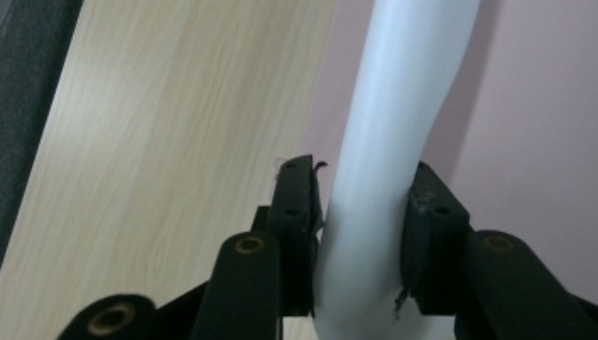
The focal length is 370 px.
1. Out of the light wooden table at pixel (x=168, y=126) and the white handle at pixel (x=399, y=117), which one is the farther away?
the light wooden table
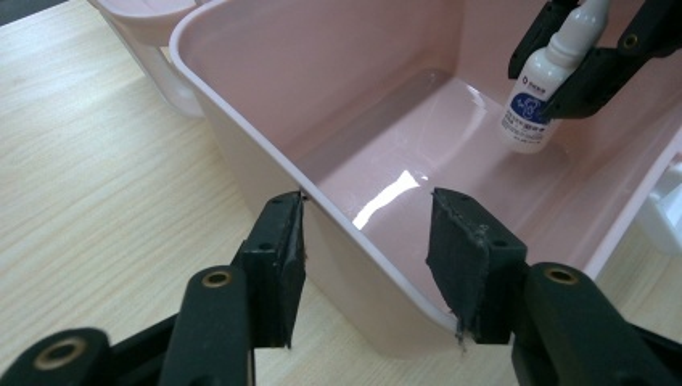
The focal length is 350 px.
2. Out of the spot at pixel (x=430, y=124) and the bottle at pixel (x=542, y=89), which one is the farther away?
the spot at pixel (x=430, y=124)
